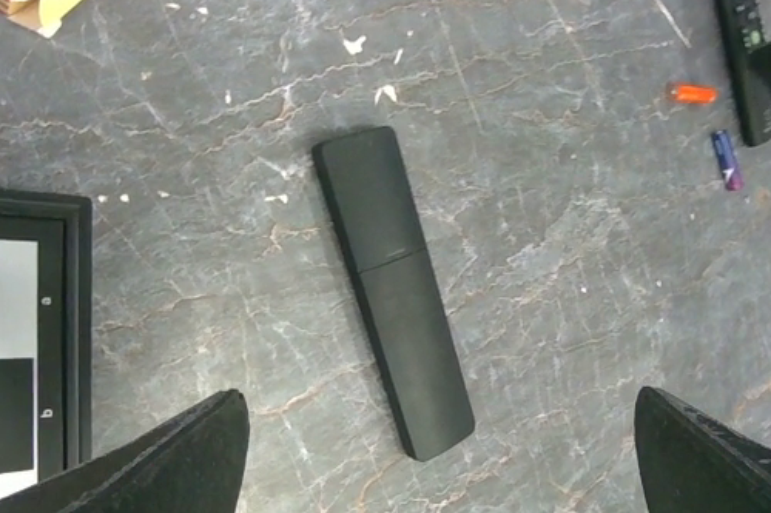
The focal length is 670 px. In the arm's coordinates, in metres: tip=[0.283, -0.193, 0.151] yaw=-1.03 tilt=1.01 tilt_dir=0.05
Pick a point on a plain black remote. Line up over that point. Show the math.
Plain black remote: pixel (393, 288)
Spot straight below the gripper: (226, 358)
Gap right in the picture ≈ 0.070 m
Gap up in the picture ≈ 0.028 m
Picture right, in the arm's axes = (cos(yaw), sin(yaw)) = (cos(-1.03), sin(-1.03)) = (0.515, -0.857)
Picture up, in the arm's axes = (-sin(yaw), cos(yaw)) = (0.857, 0.515)
Move = gap right · picture right + gap up · picture up = 0.070 · (0.515, -0.857) + 0.028 · (0.857, 0.515) = (0.060, -0.046) m
Target = tip + move = (0.283, -0.193) + (0.060, -0.046) = (0.343, -0.239) m
Distance to move = √(0.060² + (-0.046)²) = 0.076 m
Lined up before moving (within 0.02 m)? 0.076 ≥ 0.02, so no
